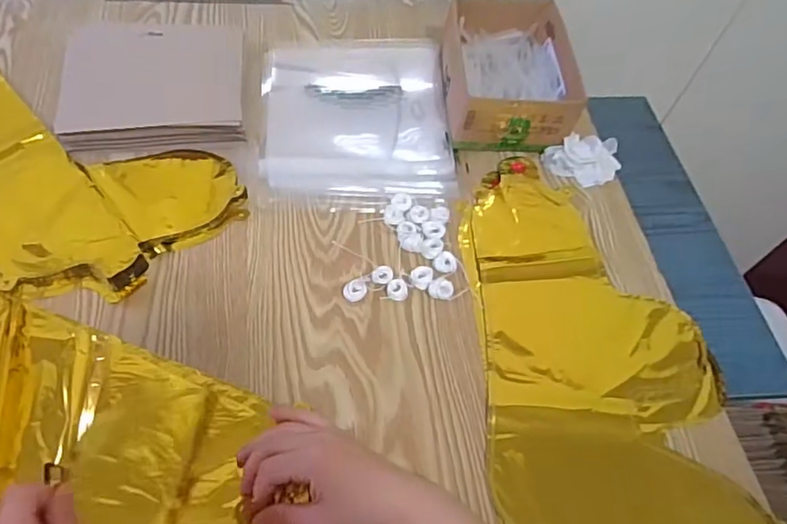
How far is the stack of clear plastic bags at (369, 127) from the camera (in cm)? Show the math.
Endpoints: (264, 118), (445, 118)
Real span ≈ 20.6 cm
Span in pixels = 445 − 264 = 181 px
Focal length ≈ 560 px
Depth = focal length × real span ÷ span in pixels = 560 × 20.6 ÷ 181 = 63.7 cm
